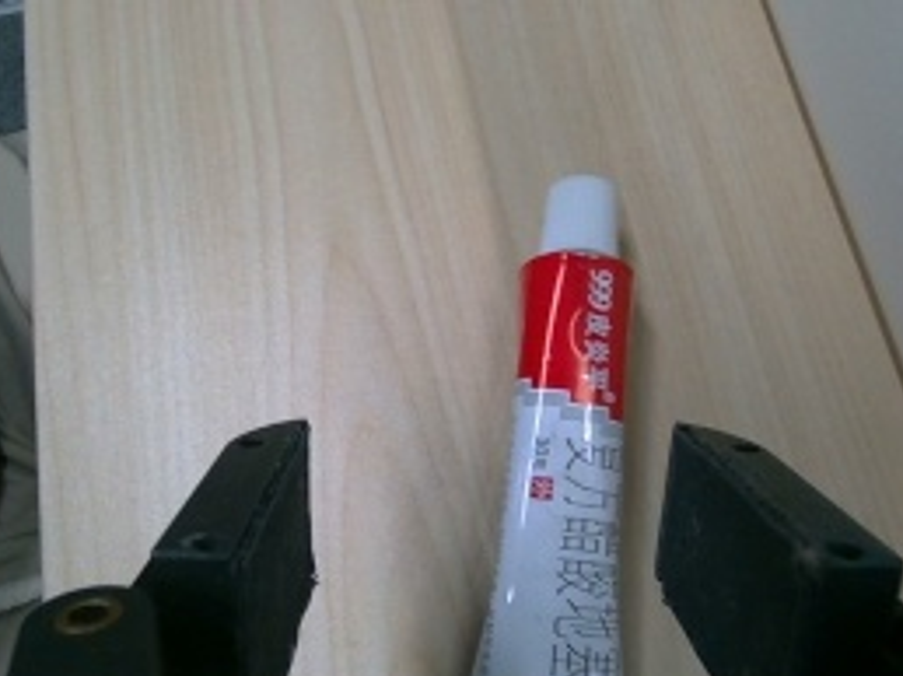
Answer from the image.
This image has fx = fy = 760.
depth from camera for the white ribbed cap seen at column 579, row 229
14 centimetres
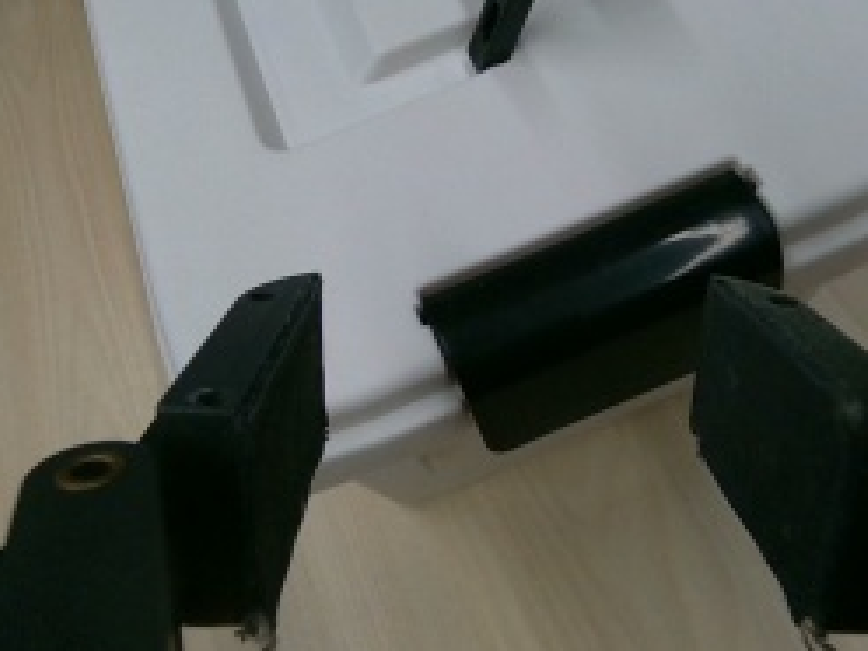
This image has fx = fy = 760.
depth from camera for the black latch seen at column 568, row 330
14 centimetres
